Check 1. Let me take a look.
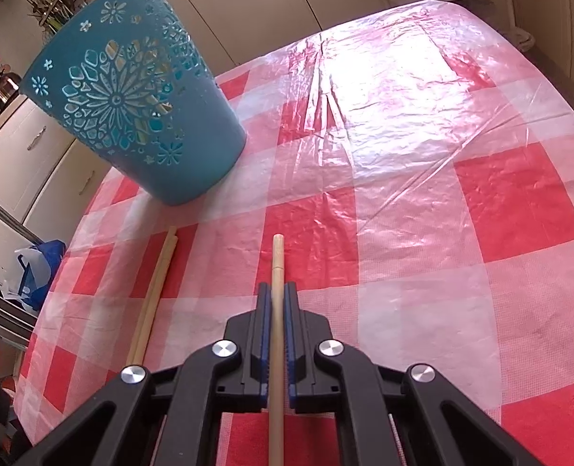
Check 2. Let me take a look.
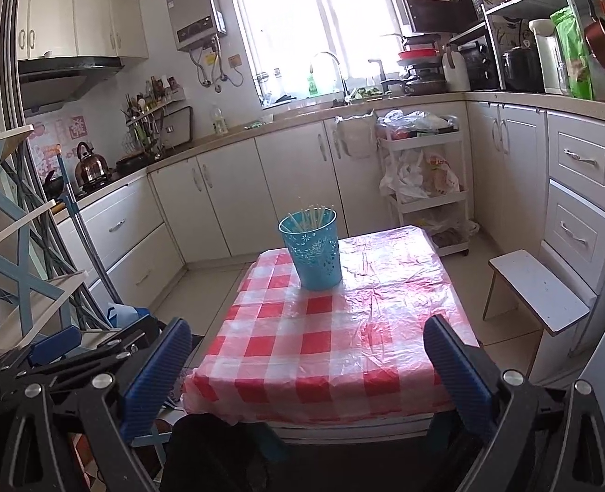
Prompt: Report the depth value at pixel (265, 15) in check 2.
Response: About 157.8 centimeters.

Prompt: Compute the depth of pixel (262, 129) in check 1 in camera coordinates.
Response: About 22.9 centimeters.

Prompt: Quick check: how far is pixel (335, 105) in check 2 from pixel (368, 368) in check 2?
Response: About 156.1 centimeters.

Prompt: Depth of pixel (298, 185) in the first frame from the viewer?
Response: About 17.3 centimeters.

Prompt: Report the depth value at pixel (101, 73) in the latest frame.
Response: About 126.3 centimeters.

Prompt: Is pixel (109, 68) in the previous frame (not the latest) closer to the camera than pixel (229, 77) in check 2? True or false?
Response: True.

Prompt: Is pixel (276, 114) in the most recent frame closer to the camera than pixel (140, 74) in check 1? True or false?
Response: False.

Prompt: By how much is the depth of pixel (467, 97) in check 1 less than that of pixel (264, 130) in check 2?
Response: 125.6 centimeters.

